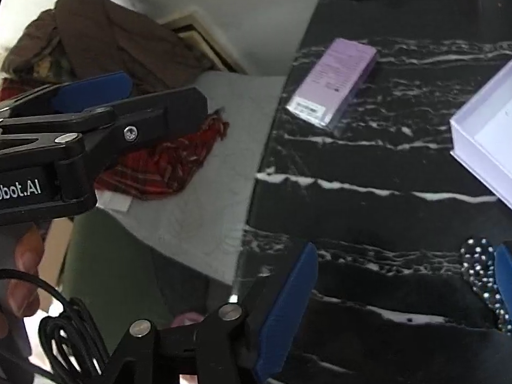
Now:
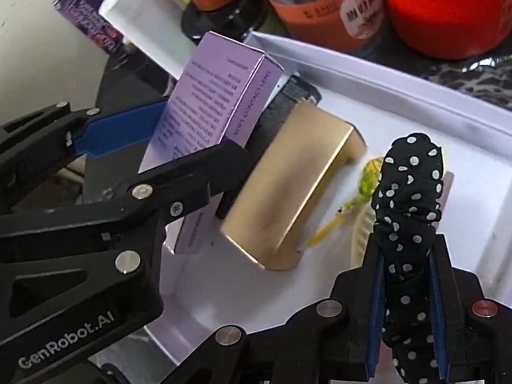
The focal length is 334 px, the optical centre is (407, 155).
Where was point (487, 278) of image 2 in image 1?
out of view
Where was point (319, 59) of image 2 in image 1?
out of view
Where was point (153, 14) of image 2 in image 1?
out of view
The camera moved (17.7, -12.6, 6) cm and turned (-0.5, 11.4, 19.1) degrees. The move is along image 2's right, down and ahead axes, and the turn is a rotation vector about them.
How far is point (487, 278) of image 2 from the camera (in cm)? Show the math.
Match in image 1: out of view, so can't triangulate
Estimated depth ≈ 18.9 cm
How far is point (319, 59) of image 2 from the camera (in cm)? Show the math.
Match in image 1: out of view, so can't triangulate
Estimated depth ≈ 20.3 cm
